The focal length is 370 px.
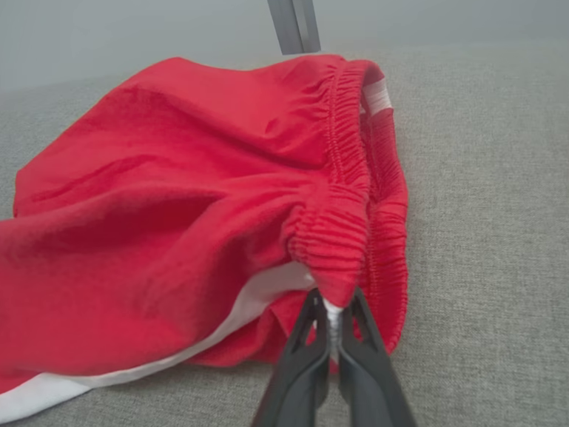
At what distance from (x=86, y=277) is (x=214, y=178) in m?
0.075

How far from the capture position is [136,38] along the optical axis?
75.5cm

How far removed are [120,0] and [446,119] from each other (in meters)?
0.685

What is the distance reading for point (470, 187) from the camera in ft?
0.623

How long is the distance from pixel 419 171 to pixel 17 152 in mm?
356

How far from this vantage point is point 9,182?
1.052 ft

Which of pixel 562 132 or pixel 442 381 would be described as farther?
pixel 562 132

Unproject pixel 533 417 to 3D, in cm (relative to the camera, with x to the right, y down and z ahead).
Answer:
(8.8, 7.2, 11.1)

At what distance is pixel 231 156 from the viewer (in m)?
0.201

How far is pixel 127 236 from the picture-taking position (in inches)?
6.91

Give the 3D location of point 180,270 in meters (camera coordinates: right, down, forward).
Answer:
(-0.038, 0.021, 0.140)

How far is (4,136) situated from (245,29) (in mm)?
413

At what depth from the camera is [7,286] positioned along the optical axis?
0.597 ft

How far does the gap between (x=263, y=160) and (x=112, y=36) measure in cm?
72.3

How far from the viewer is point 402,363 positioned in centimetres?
13.6

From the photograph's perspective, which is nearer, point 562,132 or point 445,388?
point 445,388

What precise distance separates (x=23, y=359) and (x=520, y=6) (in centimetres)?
66.3

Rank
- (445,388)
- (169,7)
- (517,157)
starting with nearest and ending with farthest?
(445,388) < (517,157) < (169,7)

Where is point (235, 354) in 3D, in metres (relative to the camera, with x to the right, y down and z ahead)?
(-0.020, 0.058, 0.147)

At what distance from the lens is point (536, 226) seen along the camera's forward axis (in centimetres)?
16.3

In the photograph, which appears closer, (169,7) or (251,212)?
(251,212)

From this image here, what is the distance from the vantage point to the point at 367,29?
1.995 ft

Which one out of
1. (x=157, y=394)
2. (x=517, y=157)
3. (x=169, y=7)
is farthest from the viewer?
(x=169, y=7)
